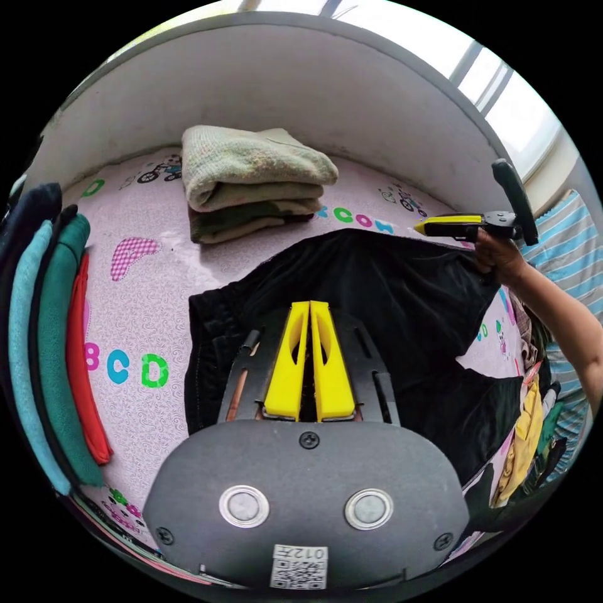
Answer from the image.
The range from the camera to the spot at <175, 201> is 28.9 centimeters.
The camera sees the spot at <179, 404> at a depth of 17.6 centimeters.
From the lens, the spot at <210, 282> is about 24.8 centimeters away.
